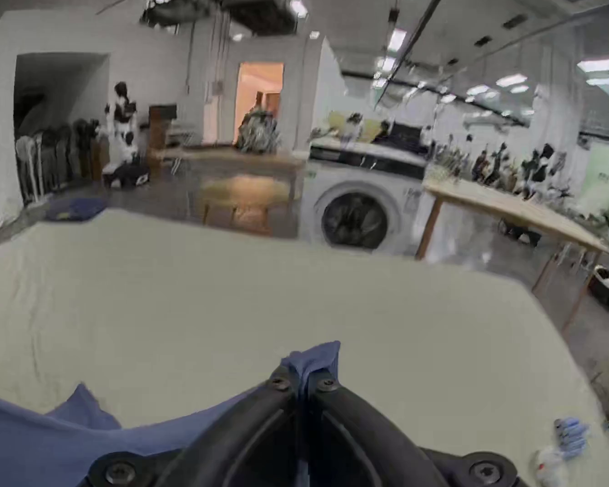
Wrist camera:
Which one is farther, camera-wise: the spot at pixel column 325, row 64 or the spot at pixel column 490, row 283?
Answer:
The spot at pixel column 325, row 64, I'd say.
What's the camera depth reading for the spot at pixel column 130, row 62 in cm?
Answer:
Looks like 346 cm.
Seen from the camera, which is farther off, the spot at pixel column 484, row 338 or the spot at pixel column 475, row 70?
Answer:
The spot at pixel column 475, row 70 is more distant.
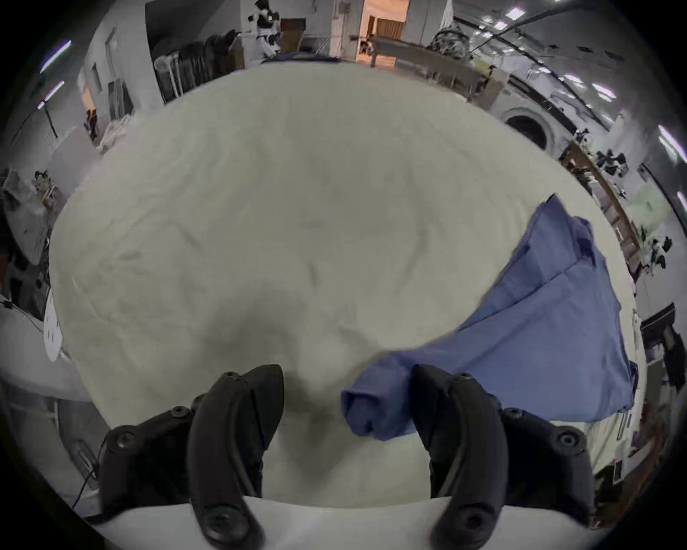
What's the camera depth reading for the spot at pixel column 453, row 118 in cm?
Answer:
Looks like 33 cm.
